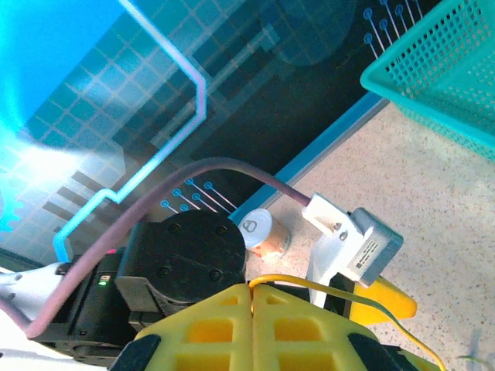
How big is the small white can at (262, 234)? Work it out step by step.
True size: about 9.1 cm
Opposite edges: (244, 218), (283, 253)
Size in pixels = sqrt((283 - 244)^2 + (253 - 218)^2) = 52 px
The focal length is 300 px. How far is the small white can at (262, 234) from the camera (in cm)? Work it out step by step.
Distance = focal length * true size / size in pixels = 300 * 9.1 / 52 = 52.5 cm
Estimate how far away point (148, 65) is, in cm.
49.2
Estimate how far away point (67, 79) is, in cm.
46.9
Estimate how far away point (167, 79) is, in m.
0.511
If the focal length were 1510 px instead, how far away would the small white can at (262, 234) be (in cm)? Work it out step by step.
Distance = focal length * true size / size in pixels = 1510 * 9.1 / 52 = 264.2 cm
